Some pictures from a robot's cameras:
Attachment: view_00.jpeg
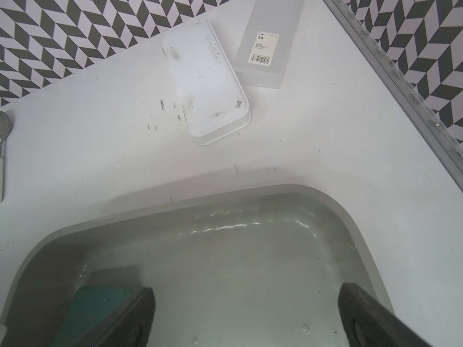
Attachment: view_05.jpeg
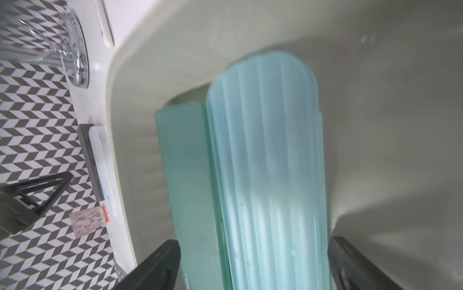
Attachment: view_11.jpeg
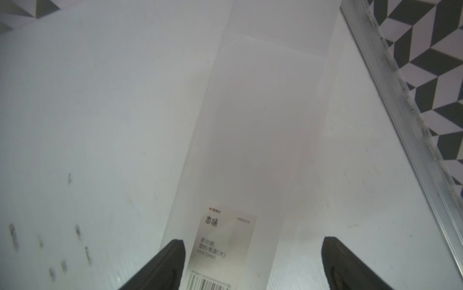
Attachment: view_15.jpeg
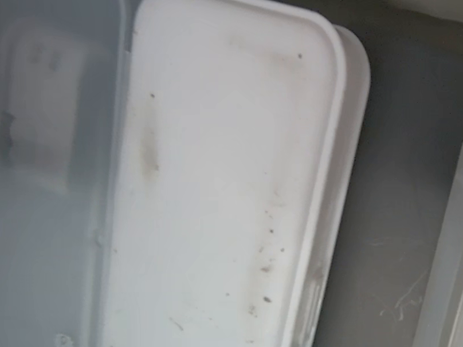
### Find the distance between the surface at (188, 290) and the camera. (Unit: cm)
About 16.7 centimetres.

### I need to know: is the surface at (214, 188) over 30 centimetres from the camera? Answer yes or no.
No.

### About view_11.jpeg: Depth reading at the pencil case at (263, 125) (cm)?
About 13.1 centimetres.

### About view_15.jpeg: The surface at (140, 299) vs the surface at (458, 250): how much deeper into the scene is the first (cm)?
About 6.0 centimetres.

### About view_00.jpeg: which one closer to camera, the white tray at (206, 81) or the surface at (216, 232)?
The surface at (216, 232).

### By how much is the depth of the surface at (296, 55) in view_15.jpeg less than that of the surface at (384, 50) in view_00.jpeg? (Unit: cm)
16.8 centimetres.

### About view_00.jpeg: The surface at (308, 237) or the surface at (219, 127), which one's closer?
The surface at (308, 237).

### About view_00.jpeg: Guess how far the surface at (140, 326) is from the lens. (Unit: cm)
About 7.9 centimetres.

